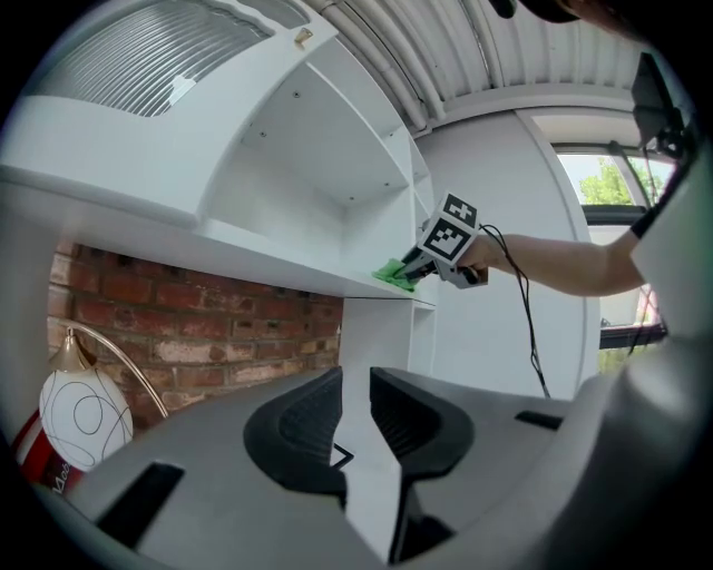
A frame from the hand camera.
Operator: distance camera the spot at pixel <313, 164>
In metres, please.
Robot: 0.380
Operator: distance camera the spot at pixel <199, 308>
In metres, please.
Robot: 0.290
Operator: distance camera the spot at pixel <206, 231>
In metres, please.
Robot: 0.092
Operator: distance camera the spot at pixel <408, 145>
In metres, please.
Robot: 0.480
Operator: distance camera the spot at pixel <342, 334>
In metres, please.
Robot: 0.528
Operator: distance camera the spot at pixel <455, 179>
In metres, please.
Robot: 0.958
